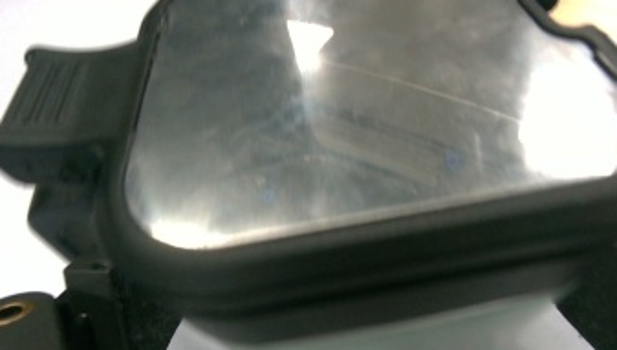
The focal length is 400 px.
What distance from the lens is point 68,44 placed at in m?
0.246

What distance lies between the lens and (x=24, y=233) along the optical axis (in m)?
0.161

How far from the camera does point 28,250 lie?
15.6 cm

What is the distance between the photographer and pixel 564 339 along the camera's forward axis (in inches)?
4.27

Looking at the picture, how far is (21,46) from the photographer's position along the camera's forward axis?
0.251 meters

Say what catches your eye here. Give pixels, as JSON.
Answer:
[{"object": "container", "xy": [387, 123]}]

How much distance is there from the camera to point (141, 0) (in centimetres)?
27.0

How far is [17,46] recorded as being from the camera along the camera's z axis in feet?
0.827

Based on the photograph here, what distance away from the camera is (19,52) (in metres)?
0.248
